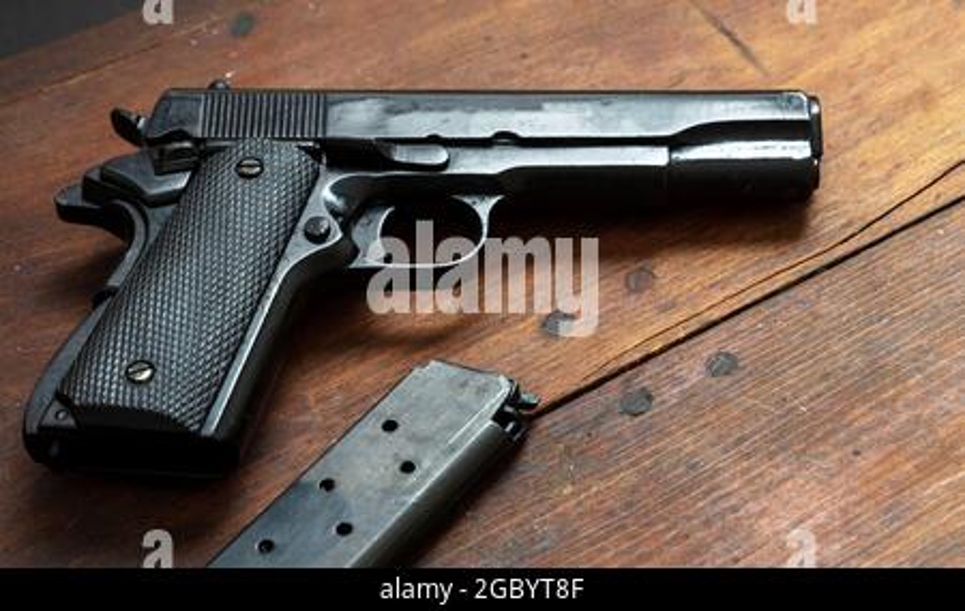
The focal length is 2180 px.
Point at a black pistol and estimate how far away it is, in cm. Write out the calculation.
Position in the image: (333, 213)
Edge pixels: (31, 399), (809, 97)
Span in pixels = √((809 - 31)² + (399 - 97)²) = 835 px
Physical span ≈ 22.8 cm
Distance = focal length · physical span / span in pixels = 2180 · 22.8 / 835 = 59.5 cm
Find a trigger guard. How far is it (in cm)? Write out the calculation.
Position in the image: (384, 211)
Edge pixels: (354, 243), (487, 221)
Span in pixels = √((487 - 354)² + (243 - 221)²) = 135 px
Physical span ≈ 3.7 cm
Distance = focal length · physical span / span in pixels = 2180 · 3.7 / 135 = 59.7 cm
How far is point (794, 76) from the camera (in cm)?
64.2
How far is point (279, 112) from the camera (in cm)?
60.4
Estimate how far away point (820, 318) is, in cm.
59.2
